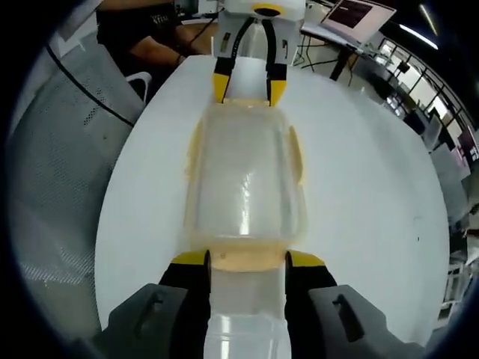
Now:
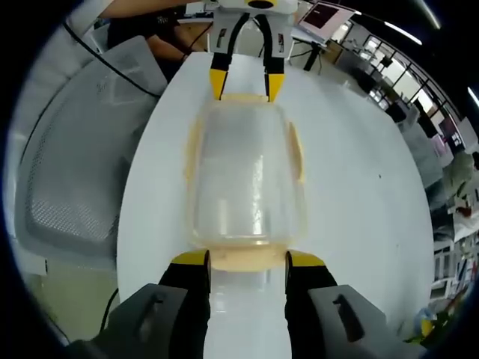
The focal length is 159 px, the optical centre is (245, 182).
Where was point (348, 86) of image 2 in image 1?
[365, 93]
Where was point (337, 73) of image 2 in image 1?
[355, 79]
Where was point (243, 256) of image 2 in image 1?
moved
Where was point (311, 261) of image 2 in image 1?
on the gripper
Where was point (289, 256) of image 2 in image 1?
on the gripper
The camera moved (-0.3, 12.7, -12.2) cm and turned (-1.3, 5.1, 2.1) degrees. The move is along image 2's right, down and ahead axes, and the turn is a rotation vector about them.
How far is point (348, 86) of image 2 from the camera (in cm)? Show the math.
Match in image 1: (365, 93)
Lens distortion: too large to triangulate
Estimated depth ≈ 265.0 cm
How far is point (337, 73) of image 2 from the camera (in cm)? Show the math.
Match in image 1: (355, 79)
Lens distortion: too large to triangulate
Estimated depth ≈ 284.7 cm
